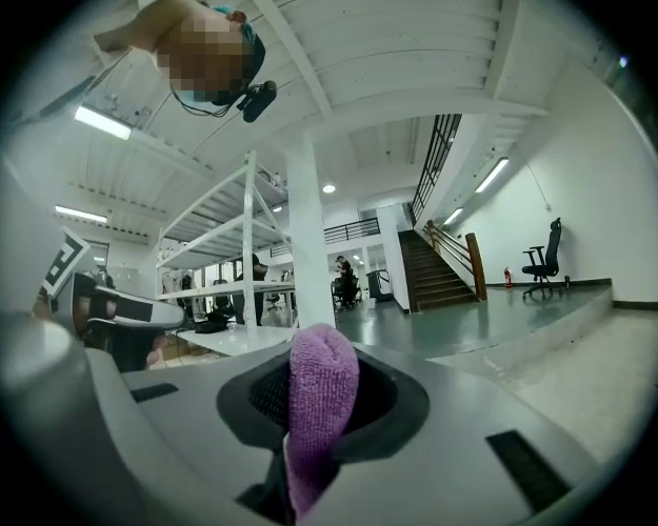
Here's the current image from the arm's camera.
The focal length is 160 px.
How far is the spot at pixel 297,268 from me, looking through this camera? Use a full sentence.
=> In this image, the depth of the spot at pixel 297,268 is roughly 123cm.
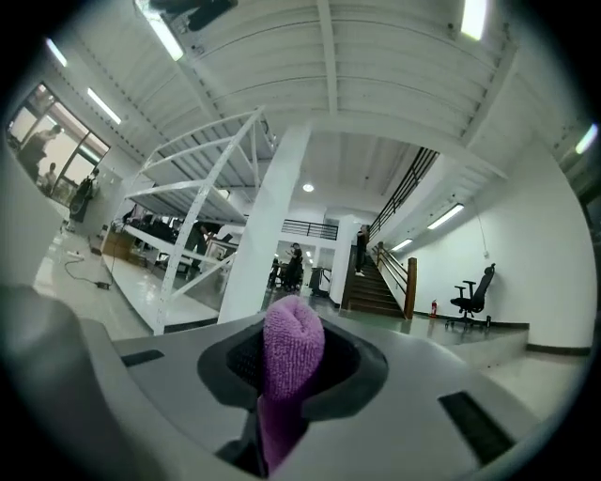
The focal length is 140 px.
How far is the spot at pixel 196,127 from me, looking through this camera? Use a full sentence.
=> In this image, the depth of the spot at pixel 196,127 is roughly 194cm.
